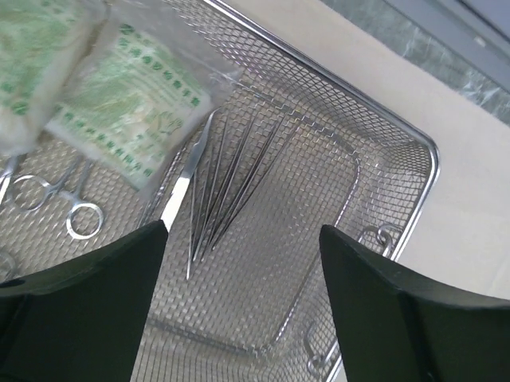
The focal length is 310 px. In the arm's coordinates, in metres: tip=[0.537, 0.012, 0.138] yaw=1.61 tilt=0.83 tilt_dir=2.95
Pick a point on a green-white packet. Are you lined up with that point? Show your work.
Green-white packet: pixel (139, 95)
Going straight down, the gripper lands at: (215, 204)
Error right in the picture ≈ -0.055 m
Error up in the picture ≈ 0.078 m
Picture right, in the arm's axes = (cos(yaw), sin(yaw)) = (cos(1.61), sin(1.61)) = (-0.039, 0.999)
Picture up, in the arm's axes = (-sin(yaw), cos(yaw)) = (-0.999, -0.039)
Move = error right × picture right + error up × picture up = -0.055 × (-0.039, 0.999) + 0.078 × (-0.999, -0.039) = (-0.076, -0.058) m
Goal = tip + move = (0.537, 0.012) + (-0.076, -0.058) = (0.461, -0.046) m
Distance to move = √((-0.076)² + (-0.058)²) = 0.096 m
Lined up (within 0.02 m)? 0.096 ≥ 0.02, so no
